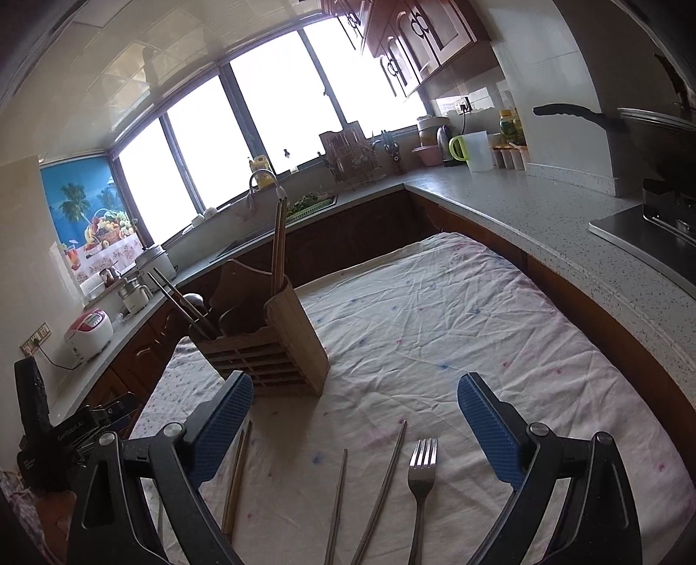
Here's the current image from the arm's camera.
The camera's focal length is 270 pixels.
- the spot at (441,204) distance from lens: 732 millimetres
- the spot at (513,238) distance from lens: 392 millimetres
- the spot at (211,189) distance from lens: 1821 millimetres
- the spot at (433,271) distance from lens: 471 millimetres
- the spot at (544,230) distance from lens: 339 millimetres
